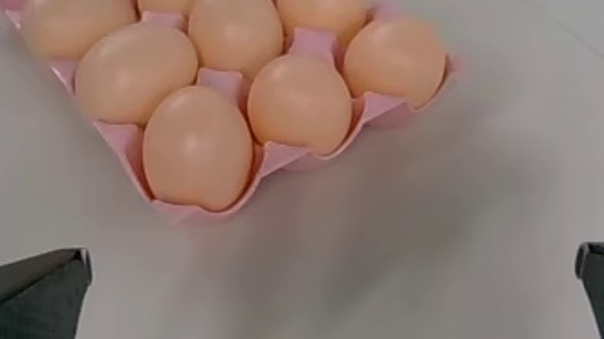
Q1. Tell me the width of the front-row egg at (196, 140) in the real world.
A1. 3.9 cm.

